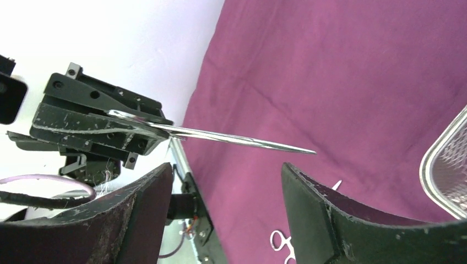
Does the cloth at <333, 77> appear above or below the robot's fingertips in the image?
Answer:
The cloth at <333, 77> appears above the robot's fingertips in the image.
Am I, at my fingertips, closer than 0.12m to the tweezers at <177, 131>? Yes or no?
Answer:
yes
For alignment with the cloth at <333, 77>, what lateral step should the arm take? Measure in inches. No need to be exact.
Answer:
Approximately 5in to the right.
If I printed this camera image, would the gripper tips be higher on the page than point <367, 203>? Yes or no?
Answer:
Yes.
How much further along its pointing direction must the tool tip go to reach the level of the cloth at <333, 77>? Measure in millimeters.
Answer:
182mm ahead.
